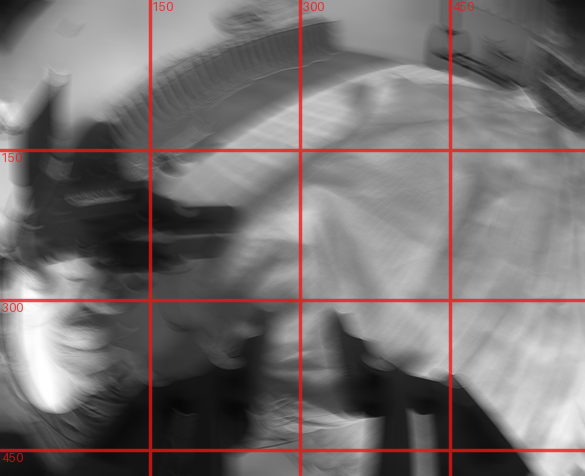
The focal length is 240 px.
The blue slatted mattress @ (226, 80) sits 126.4 centimeters from the camera.
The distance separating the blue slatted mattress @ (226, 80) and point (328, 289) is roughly 158.8 centimeters.
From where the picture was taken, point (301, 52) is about 139.4 centimeters away.
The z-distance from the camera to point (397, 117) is 27.2 centimeters.
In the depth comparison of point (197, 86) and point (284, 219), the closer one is point (284, 219).
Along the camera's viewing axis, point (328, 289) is 15.0 centimeters out.
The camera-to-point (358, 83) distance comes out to 38.3 centimeters.
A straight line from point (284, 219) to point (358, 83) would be 37.8 centimeters long.
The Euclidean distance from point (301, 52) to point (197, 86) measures 79.0 centimeters.
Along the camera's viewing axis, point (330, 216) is 17.3 centimeters out.
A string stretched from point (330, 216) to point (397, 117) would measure 20.8 centimeters.
